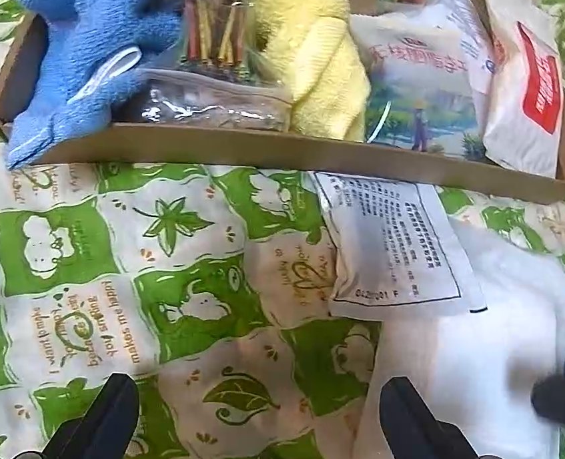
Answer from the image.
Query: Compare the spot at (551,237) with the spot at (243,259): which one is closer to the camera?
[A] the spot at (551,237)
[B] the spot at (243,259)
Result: [B]
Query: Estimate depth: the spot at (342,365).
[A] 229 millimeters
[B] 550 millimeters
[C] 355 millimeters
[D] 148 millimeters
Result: [D]
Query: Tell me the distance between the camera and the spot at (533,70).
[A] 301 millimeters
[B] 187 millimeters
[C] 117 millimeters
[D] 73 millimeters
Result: [B]
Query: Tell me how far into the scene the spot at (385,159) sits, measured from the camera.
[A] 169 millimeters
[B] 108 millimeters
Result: [A]
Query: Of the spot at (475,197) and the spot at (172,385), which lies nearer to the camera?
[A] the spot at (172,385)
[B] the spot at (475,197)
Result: [A]
